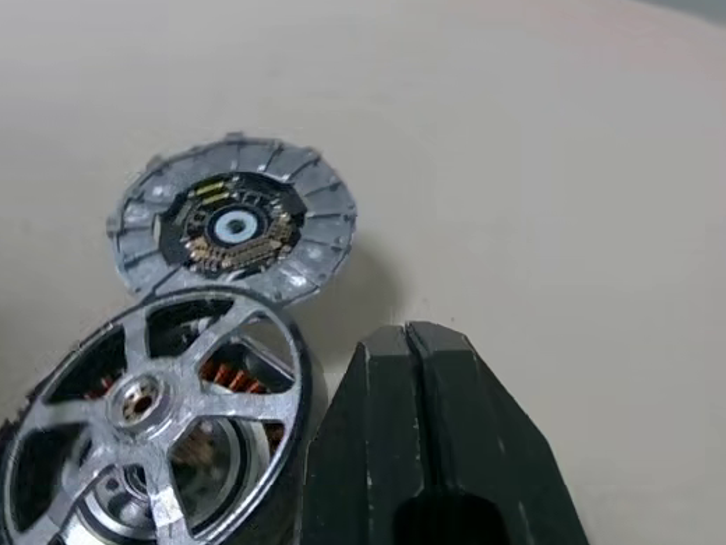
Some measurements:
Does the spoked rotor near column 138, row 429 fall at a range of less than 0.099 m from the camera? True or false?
False
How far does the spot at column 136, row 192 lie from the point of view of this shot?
0.211 m
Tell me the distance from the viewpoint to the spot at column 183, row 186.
0.213 m
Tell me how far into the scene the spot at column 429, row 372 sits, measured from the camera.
0.075 m
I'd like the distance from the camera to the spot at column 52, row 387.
0.133 m
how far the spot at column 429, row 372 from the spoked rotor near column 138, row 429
0.082 m
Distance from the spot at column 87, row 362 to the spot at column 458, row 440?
0.111 m
